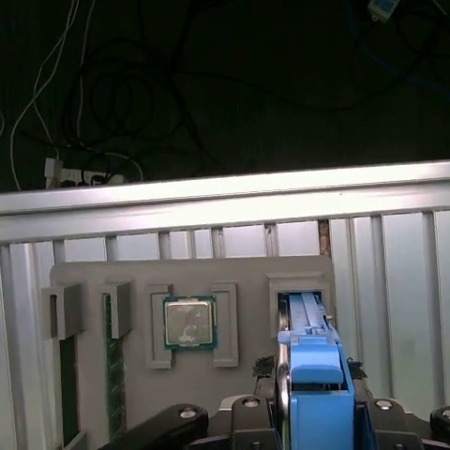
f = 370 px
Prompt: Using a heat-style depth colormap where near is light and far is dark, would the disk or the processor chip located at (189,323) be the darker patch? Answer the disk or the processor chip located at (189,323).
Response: The processor chip

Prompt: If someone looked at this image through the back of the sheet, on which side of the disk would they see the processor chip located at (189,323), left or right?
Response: Right

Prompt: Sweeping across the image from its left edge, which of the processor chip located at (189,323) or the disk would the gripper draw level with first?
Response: The processor chip

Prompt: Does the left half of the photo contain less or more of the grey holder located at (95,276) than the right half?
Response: More

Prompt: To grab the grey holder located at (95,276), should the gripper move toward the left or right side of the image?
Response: Left

